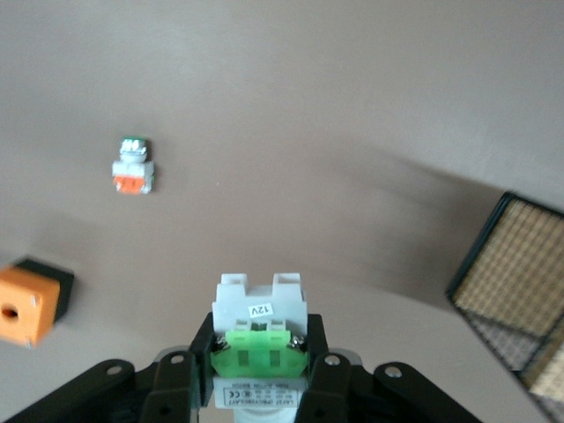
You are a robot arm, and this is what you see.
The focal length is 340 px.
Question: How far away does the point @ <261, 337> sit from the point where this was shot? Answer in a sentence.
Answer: The distance from the camera to the point @ <261, 337> is 12.8 cm.

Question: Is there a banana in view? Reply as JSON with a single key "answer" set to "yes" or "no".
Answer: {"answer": "no"}

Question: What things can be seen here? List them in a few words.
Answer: Black gripper, two small electrical-looking parts, orange and black block, black mesh basket

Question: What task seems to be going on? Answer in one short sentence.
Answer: A gripper seems to be picking up or moving a small white and green part.

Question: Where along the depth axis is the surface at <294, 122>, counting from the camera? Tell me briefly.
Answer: The surface at <294, 122> sits 39.8 cm from the camera.

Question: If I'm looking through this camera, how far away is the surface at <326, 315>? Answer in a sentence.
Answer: Along the camera's viewing axis, the surface at <326, 315> is 47.6 cm out.

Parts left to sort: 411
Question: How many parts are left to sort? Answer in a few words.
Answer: 411 parts

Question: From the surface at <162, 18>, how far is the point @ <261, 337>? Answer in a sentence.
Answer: The straight-line distance between the surface at <162, 18> and the point @ <261, 337> is 37.5 cm.

